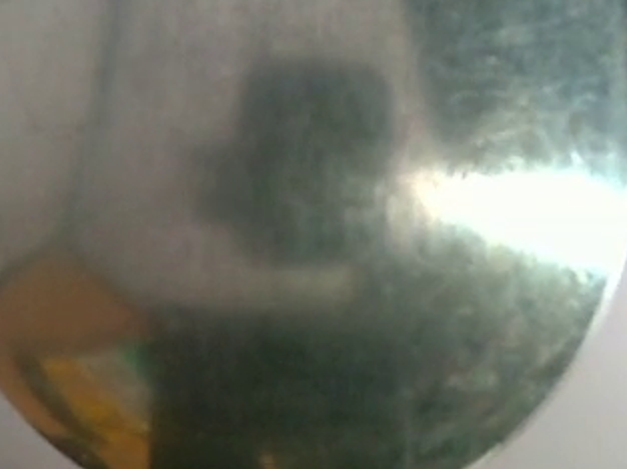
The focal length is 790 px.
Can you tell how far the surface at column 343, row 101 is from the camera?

6.6 centimetres

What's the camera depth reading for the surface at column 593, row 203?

7.3 centimetres

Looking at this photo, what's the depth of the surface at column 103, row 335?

6.9 centimetres

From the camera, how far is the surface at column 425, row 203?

6.7 centimetres

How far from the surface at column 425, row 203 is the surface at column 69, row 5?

3.5 centimetres

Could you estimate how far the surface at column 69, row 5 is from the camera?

6.7 centimetres

